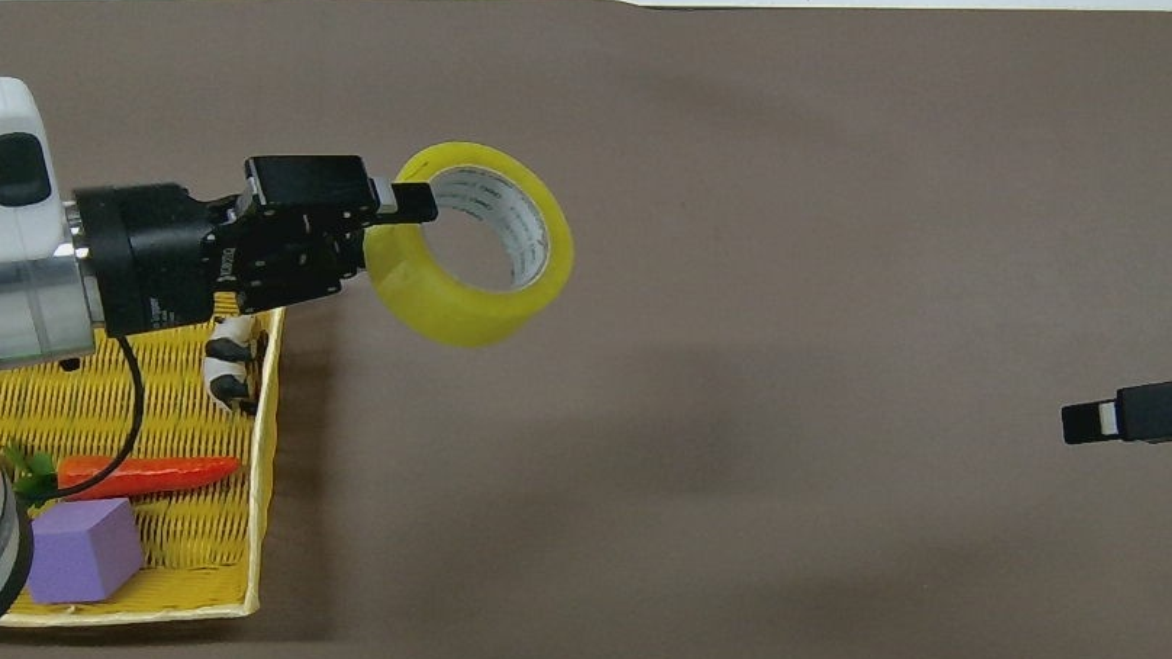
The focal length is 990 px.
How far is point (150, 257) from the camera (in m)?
0.476
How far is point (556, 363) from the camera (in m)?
0.888
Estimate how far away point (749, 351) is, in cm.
88.6
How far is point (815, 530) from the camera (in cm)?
86.3
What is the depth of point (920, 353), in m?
0.887
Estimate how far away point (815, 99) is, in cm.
91.6
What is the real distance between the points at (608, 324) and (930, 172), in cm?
32.8
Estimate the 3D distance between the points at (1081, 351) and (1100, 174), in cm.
16.7
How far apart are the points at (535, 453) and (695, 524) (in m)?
0.153
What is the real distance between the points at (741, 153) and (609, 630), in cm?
44.4
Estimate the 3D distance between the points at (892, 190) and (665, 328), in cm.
24.4
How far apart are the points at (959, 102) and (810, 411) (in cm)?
32.4
